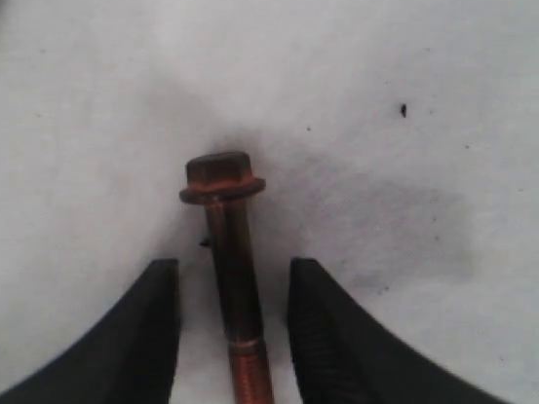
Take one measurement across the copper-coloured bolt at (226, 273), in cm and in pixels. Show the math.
Real size ~ 5.4 cm
Edges: (221, 153), (231, 376)
Size in the image = sqrt((231 - 221)**2 + (376 - 153)**2) = 223 px
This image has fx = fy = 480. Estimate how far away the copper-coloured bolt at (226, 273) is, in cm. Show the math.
Distance = focal length * real size / size in the image = 480 * 5.4 / 223 = 11.6 cm
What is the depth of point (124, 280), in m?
0.12
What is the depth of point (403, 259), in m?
0.12
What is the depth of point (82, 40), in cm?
11.7
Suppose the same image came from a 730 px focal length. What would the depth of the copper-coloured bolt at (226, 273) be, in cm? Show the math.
Distance = focal length * real size / size in the image = 730 * 5.4 / 223 = 17.7 cm
